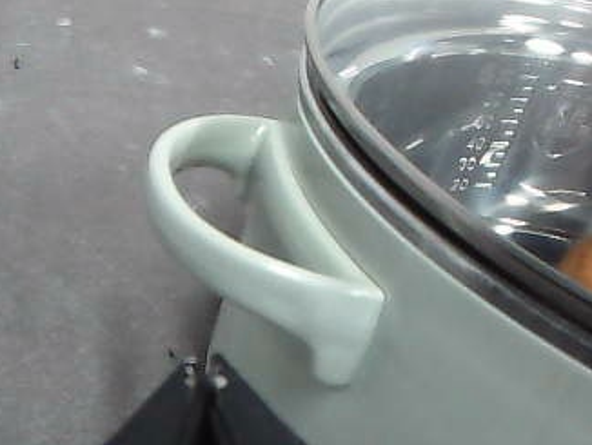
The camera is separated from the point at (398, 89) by 26.9 cm.
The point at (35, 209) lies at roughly 36.6 cm from the camera.
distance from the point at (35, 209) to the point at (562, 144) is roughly 22.3 cm
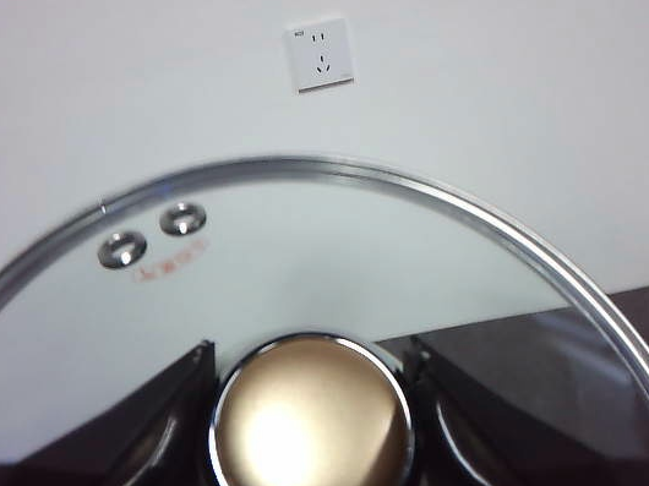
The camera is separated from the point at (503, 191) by 87.8 cm.
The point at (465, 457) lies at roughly 9.2 cm from the camera.
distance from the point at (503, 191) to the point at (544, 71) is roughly 18.2 cm
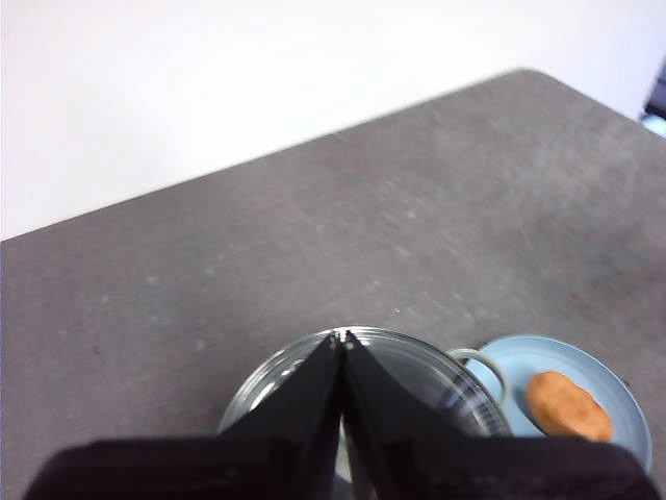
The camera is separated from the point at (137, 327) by 63.4 cm.
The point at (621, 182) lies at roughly 84.1 cm from the camera.
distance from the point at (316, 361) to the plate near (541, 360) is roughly 55.1 cm
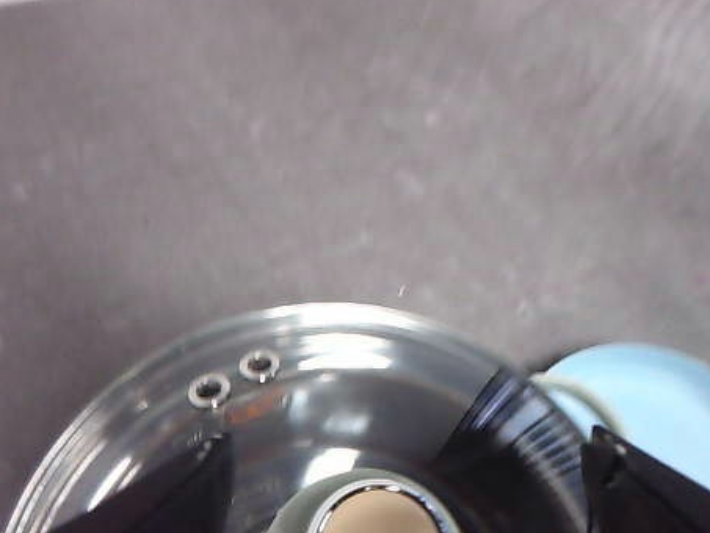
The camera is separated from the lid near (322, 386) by 32.2 cm.
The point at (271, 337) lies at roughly 32.2 cm from the camera.
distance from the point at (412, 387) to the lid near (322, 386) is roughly 4.2 cm
